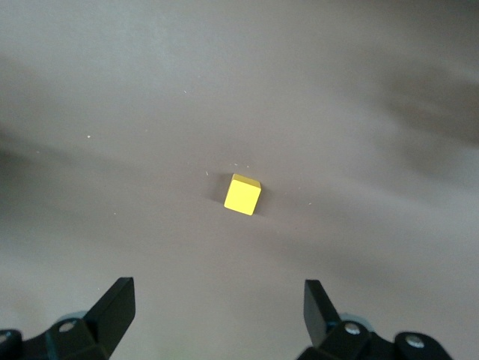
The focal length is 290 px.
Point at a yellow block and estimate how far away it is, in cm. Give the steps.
Position in the image: (245, 189)
Edge pixels: (228, 189), (257, 199)
Size in the image = √((257 - 228)² + (199 - 189)²) = 31 px
Real size ≈ 5.0 cm
Distance from the camera = focal length · real size / size in the image = 290 · 5.0 / 31 = 46.8 cm
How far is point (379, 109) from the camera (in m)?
0.48
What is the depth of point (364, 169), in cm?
50.3
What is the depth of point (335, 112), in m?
0.48
